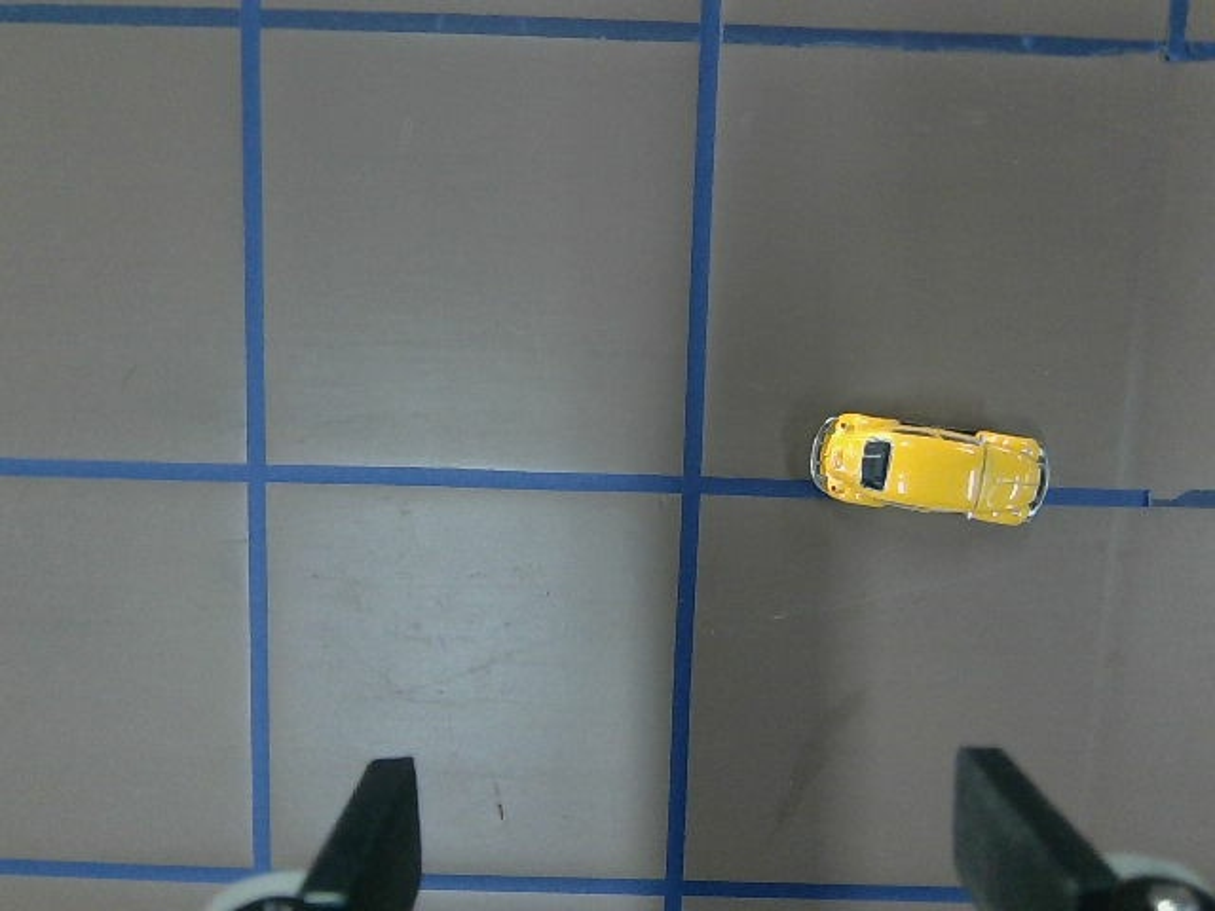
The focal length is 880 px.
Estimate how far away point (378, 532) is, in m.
0.493
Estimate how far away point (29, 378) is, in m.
0.481
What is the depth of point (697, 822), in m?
0.514
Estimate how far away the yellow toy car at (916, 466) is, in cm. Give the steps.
True span ≈ 12.0 cm
Endpoints: (811, 452), (1046, 484)
Span in pixels = √((1046 − 811)² + (484 − 452)²) = 237 px
Depth = focal length × true span ÷ span in pixels = 880 × 12.0 ÷ 237 = 44.6 cm
